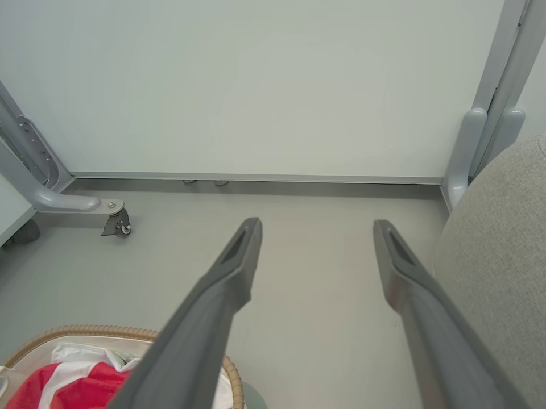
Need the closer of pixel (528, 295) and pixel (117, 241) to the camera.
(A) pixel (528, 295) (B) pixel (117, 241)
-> A
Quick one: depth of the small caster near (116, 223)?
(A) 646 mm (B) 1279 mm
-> A
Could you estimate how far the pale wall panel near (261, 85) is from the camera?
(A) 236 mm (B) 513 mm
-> B
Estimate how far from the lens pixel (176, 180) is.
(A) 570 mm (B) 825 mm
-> B
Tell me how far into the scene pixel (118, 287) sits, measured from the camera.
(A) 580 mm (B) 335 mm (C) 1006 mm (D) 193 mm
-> A
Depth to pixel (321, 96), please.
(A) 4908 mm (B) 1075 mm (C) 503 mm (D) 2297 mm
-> C
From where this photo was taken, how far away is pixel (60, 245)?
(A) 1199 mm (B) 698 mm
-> B
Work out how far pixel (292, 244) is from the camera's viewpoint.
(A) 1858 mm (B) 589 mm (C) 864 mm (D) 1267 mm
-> B
